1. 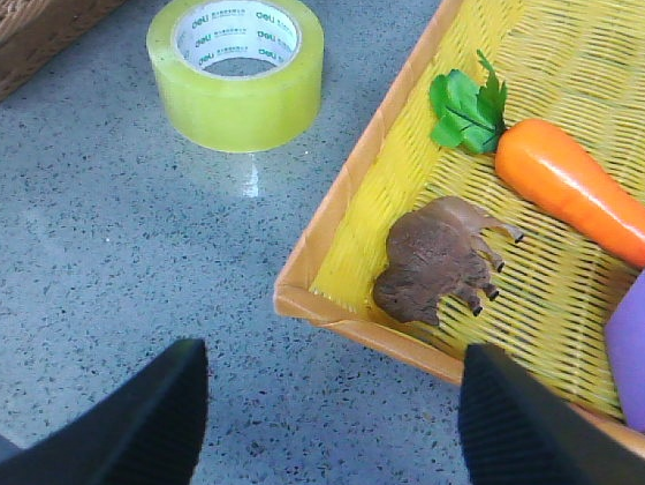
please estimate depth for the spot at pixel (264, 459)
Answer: 26.8 cm
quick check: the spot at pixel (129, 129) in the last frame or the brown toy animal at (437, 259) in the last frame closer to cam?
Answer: the brown toy animal at (437, 259) in the last frame
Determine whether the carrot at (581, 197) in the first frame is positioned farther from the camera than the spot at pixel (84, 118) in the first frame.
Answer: no
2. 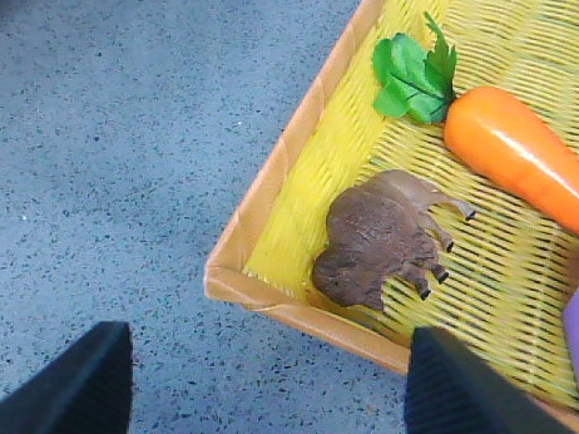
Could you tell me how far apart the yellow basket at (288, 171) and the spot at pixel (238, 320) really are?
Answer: 8.6 cm
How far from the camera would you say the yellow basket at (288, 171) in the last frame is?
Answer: 25.8 cm
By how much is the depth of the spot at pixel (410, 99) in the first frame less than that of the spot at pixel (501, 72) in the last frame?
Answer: 9.9 cm
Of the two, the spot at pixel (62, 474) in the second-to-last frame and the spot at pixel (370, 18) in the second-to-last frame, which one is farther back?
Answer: the spot at pixel (370, 18) in the second-to-last frame
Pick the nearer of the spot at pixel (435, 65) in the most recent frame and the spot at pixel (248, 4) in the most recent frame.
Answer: the spot at pixel (435, 65) in the most recent frame
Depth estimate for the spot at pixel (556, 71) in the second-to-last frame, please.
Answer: 41.3 cm
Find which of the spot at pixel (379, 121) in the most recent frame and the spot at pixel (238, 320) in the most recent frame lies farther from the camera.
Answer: the spot at pixel (379, 121) in the most recent frame
